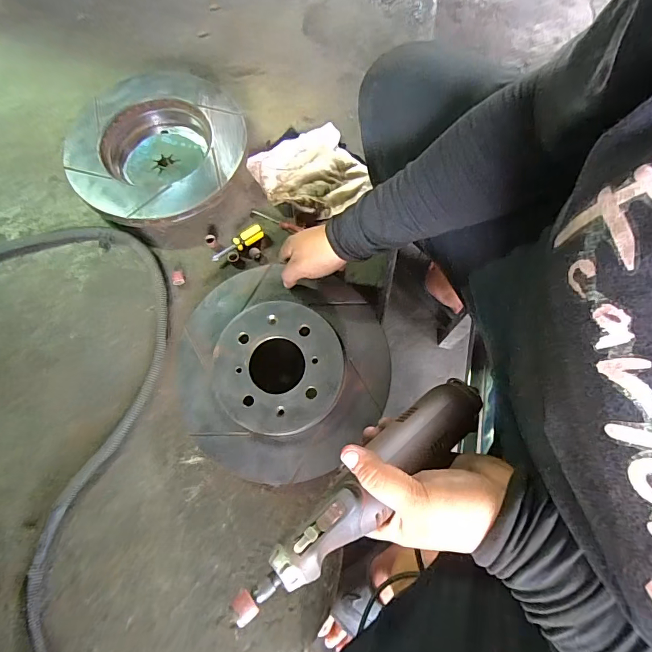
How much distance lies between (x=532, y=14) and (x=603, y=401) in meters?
1.300

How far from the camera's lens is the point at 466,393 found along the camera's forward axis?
326 mm

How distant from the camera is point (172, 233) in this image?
588 mm

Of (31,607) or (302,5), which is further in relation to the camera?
(302,5)

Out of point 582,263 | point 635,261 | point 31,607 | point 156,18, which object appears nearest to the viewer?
point 635,261

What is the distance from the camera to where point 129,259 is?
0.568m

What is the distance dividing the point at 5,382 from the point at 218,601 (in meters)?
0.373

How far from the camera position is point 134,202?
1.805ft

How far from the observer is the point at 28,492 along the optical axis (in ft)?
1.542

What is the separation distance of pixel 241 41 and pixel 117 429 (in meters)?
0.669

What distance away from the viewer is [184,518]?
18.26 inches

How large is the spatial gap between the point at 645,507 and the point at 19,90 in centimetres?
93.4

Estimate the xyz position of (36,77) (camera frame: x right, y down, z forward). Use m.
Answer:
(-0.488, -0.418, 0.686)

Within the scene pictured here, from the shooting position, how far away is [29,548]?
1.486 feet

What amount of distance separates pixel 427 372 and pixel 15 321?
64.8 cm

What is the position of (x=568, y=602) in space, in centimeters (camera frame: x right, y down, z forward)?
(13.1, 15.0, 22.1)

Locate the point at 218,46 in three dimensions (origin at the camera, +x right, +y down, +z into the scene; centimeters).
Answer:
(-18.5, -48.2, 70.5)

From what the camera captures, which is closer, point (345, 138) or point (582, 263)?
point (582, 263)

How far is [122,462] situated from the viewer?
19.10 inches

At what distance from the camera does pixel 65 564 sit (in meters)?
0.444

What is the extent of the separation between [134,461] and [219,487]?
0.107m

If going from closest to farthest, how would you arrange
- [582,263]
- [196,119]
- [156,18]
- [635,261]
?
[635,261], [582,263], [196,119], [156,18]

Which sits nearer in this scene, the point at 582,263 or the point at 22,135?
the point at 582,263
